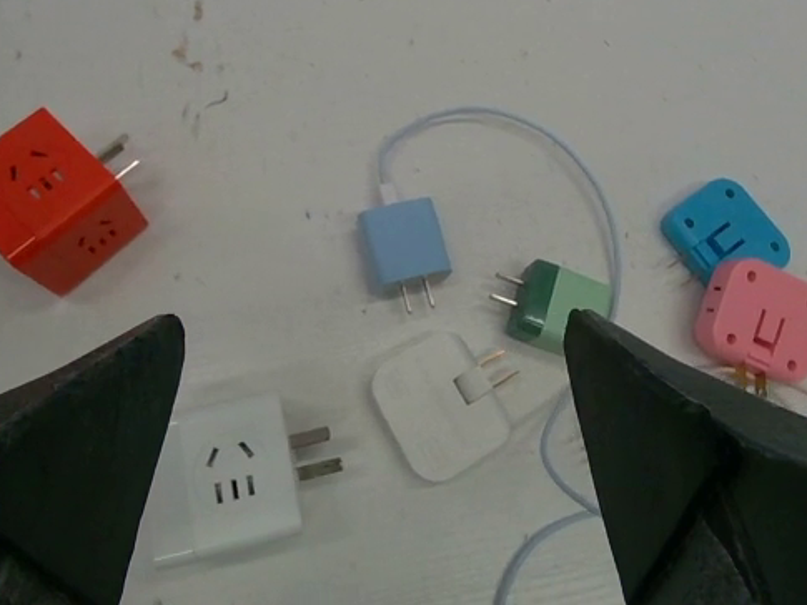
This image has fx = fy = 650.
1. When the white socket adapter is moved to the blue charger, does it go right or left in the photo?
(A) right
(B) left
A
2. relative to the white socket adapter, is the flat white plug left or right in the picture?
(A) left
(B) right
B
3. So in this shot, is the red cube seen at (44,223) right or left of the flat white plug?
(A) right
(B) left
B
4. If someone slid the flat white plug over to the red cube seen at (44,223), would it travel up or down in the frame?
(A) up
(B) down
A
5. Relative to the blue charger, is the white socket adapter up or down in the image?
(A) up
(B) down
B
